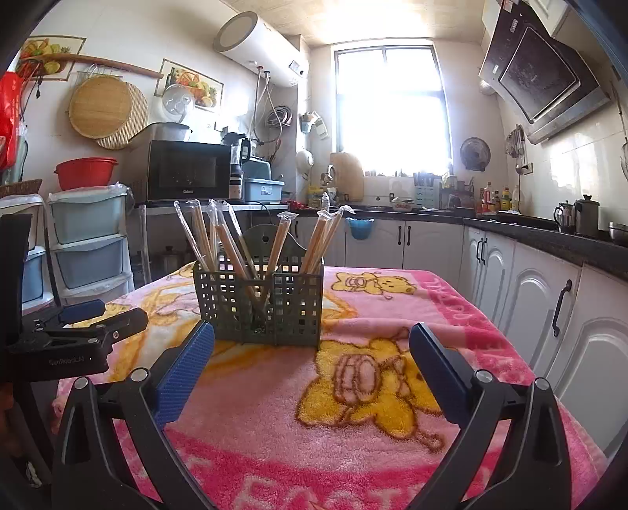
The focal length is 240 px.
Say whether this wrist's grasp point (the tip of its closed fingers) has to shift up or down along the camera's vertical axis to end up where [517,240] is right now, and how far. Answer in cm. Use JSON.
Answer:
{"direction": "up", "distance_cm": 9.4}

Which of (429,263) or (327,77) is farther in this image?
(327,77)

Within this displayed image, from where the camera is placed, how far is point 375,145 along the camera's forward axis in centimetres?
207.0

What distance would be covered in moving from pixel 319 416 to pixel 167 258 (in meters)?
1.182

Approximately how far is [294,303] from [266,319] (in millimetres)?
46

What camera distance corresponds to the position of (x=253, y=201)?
57.87 inches

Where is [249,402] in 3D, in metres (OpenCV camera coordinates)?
(-0.062, 0.145, 0.205)

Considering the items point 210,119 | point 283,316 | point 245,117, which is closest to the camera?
point 283,316

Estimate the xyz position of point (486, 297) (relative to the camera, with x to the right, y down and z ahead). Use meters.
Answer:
(0.764, 0.172, 0.839)

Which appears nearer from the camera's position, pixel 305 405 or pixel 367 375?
pixel 305 405

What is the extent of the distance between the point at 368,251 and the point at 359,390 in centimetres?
144.2

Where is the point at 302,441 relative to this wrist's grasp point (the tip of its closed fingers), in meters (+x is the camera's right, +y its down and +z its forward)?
(-0.009, 0.118, 0.031)

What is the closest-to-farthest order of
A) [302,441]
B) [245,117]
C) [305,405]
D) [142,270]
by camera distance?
[302,441], [305,405], [142,270], [245,117]

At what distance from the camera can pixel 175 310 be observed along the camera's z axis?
0.407m

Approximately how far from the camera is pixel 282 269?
364mm

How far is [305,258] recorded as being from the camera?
0.321 m

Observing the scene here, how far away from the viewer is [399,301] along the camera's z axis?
467mm

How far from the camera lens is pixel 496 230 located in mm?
717

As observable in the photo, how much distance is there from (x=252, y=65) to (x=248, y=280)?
6.349 feet

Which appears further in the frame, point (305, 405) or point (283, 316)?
point (283, 316)

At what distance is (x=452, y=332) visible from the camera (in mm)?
307

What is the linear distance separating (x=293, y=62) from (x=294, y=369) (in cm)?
218.2

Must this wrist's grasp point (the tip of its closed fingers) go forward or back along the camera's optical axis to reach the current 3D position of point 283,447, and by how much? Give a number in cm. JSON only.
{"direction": "forward", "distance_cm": 2.4}

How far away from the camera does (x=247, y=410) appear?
0.638 feet

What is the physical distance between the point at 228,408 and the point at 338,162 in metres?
2.196

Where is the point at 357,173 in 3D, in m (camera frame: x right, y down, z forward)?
(0.420, -0.773, 2.082)

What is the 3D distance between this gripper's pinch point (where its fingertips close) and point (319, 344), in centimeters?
21.2
